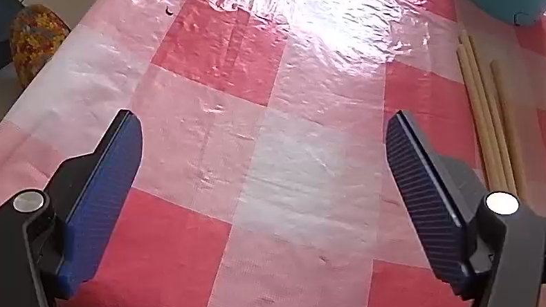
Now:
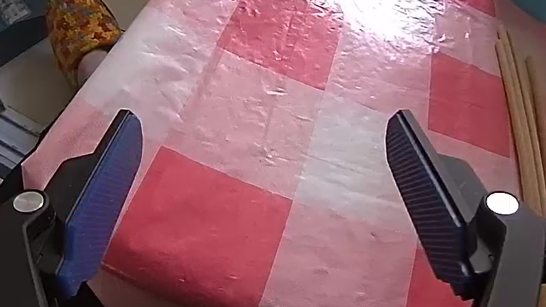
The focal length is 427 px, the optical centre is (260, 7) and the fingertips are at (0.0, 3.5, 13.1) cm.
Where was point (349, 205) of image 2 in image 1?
[294, 228]
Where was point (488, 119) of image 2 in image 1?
[451, 129]
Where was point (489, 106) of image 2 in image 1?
[451, 115]
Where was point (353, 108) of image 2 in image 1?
[300, 125]
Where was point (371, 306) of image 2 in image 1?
out of view
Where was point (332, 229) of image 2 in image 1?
[276, 254]
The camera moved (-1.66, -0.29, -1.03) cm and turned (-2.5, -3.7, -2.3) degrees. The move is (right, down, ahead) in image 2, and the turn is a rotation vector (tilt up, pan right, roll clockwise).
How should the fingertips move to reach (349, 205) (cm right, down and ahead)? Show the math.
In image 1: (294, 228)
Lens distortion: too large to triangulate
Depth by eye ~ 15.5 cm
Right of the camera ~ 3.5 cm
Down from the camera ~ 7.9 cm
From the fingertips = (right, down, depth) - fingertips = (3.5, 7.9, 15.5) - (0.0, 3.5, 13.1) = (3.5, 4.4, 2.4) cm
Between the fingers? no
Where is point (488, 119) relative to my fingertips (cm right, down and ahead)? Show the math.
In image 1: (451, 129)
Lens distortion: too large to triangulate
Depth by eye ~ 20.2 cm
Right of the camera ~ 12.4 cm
Down from the camera ~ 6.1 cm
From the fingertips = (right, down, depth) - fingertips = (12.4, 6.1, 20.2) - (0.0, 3.5, 13.1) = (12.4, 2.6, 7.1) cm
Between the fingers? no
